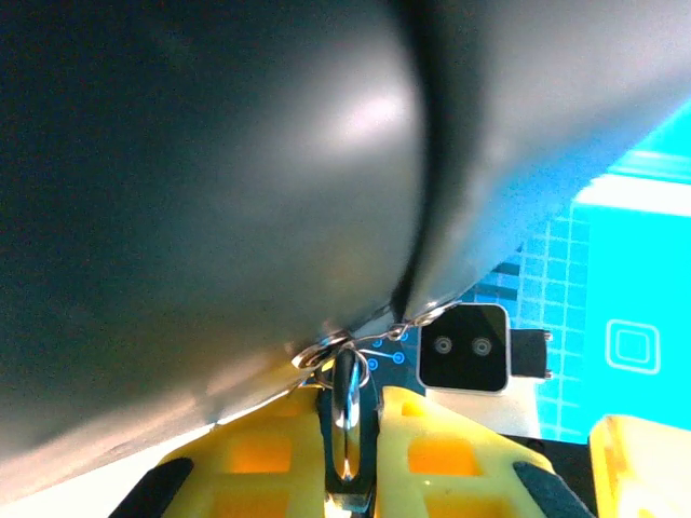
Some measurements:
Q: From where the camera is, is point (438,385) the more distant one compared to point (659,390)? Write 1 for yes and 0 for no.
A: 0
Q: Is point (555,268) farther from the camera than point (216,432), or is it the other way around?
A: point (555,268)
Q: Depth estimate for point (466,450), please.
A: roughly 67 mm
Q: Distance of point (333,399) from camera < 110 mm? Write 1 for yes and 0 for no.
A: 1
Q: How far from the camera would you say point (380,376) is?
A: roughly 662 mm
